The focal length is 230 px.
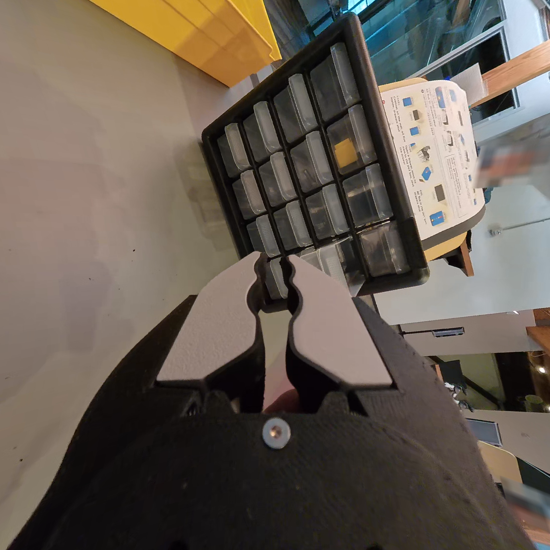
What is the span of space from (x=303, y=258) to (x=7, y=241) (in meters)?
0.21

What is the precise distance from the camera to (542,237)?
340.7 cm

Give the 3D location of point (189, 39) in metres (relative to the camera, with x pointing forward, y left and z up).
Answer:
(0.298, 0.110, 0.303)

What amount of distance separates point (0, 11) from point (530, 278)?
5369mm

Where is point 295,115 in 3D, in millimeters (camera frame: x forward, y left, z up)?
(261, -23, 180)

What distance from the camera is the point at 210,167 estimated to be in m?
0.32

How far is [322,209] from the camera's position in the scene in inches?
10.78

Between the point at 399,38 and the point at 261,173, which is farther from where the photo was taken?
the point at 399,38

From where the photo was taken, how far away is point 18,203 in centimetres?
15.0

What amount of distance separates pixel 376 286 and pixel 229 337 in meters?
0.21

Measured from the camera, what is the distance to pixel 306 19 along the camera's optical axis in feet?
15.66

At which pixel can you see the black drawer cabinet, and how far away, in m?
[369,81], 0.218 m

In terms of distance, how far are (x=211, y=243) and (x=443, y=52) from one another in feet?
18.03

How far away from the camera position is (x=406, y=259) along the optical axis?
237mm

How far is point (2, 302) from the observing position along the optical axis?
0.13 meters

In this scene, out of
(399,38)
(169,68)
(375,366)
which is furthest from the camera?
(399,38)

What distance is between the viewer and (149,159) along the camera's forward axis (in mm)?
243

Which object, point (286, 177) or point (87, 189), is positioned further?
point (286, 177)
